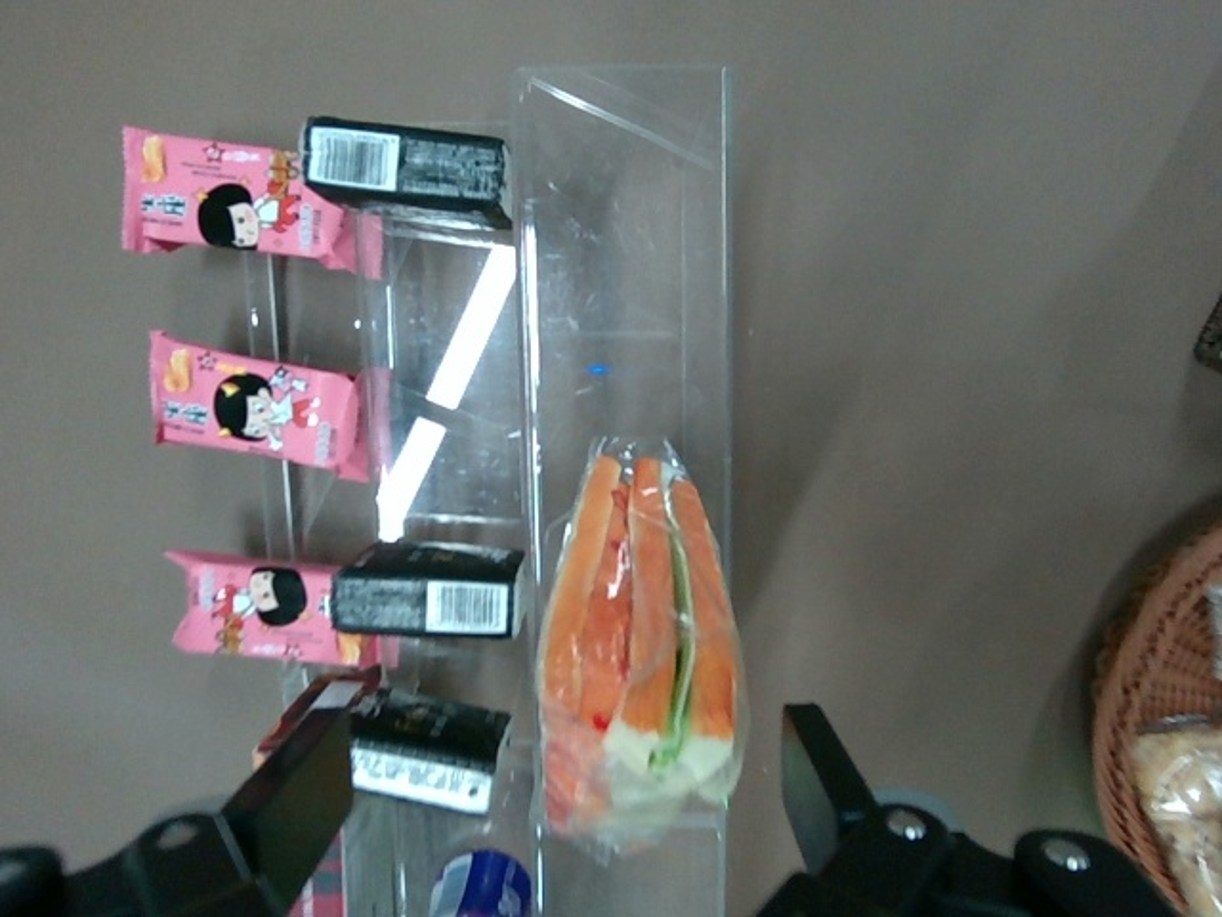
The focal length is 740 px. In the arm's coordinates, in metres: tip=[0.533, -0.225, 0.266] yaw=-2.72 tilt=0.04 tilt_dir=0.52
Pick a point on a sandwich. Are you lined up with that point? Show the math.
Sandwich: pixel (642, 640)
Spot straight below the gripper: (588, 648)
Error right in the picture ≈ 0.014 m
Error up in the picture ≈ 0.002 m
Picture right, in the arm's axes = (cos(yaw), sin(yaw)) = (cos(-2.72), sin(-2.72)) = (-0.912, -0.409)
Picture up, in the arm's axes = (-sin(yaw), cos(yaw)) = (0.409, -0.912)
Move = error right × picture right + error up × picture up = 0.014 × (-0.912, -0.409) + 0.002 × (0.409, -0.912) = (-0.012, -0.008) m
Target = tip + move = (0.533, -0.225) + (-0.012, -0.008) = (0.521, -0.233) m
Length of the move = √((-0.012)² + (-0.008)²) = 0.014 m
Lined up (within 0.02 m)? 0.014 < 0.02, so yes
